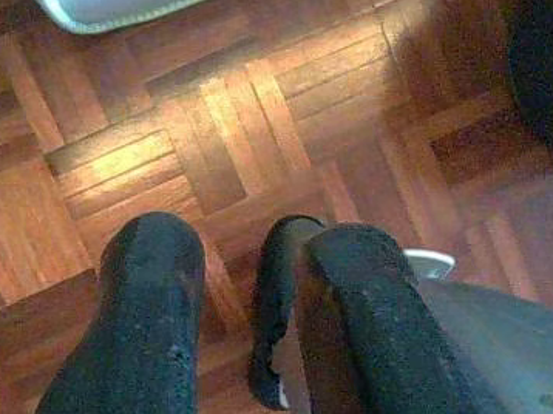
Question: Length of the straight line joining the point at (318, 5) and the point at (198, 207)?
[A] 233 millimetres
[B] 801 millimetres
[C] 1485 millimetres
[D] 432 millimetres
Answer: [A] 233 millimetres

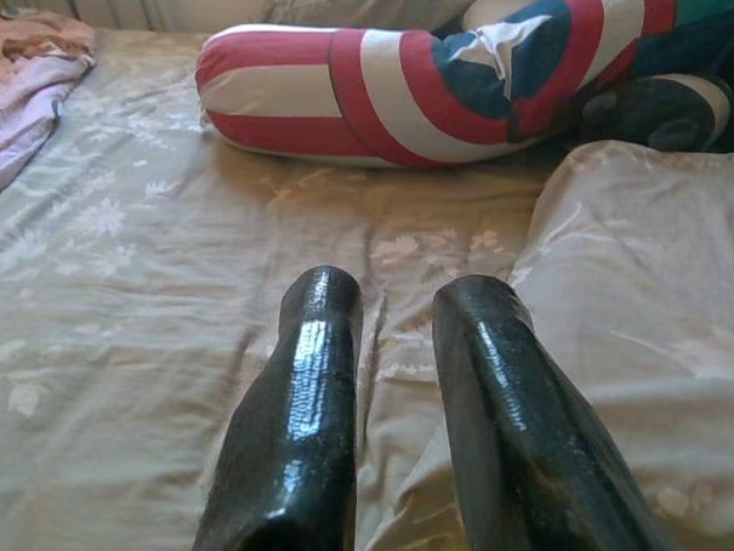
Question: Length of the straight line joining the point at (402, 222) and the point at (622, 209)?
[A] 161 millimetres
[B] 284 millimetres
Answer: [B] 284 millimetres

